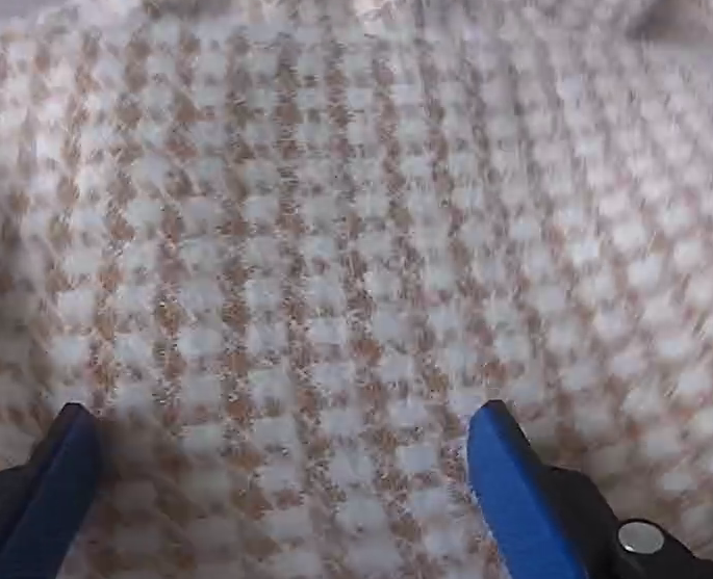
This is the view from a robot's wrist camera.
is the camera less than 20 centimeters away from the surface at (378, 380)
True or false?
True.
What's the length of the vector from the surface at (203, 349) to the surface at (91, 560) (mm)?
approx 50 millimeters
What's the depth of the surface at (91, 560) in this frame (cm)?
10.3 centimeters or so.
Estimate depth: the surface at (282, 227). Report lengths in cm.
It's about 14.6 centimeters away.
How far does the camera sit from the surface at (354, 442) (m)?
Close to 0.127 meters.
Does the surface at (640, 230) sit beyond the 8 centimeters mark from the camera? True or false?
True.
